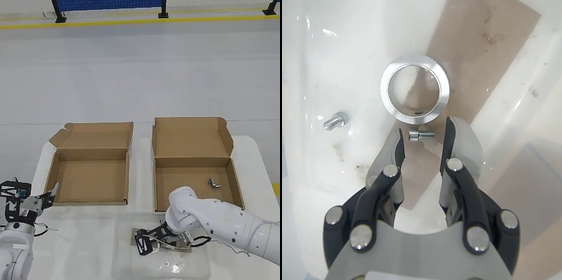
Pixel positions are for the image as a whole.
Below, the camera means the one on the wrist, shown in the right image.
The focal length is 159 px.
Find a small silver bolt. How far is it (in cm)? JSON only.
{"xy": [420, 135], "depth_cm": 13.4}
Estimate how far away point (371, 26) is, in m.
0.107
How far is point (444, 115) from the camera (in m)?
0.134
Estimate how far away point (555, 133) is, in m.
0.134
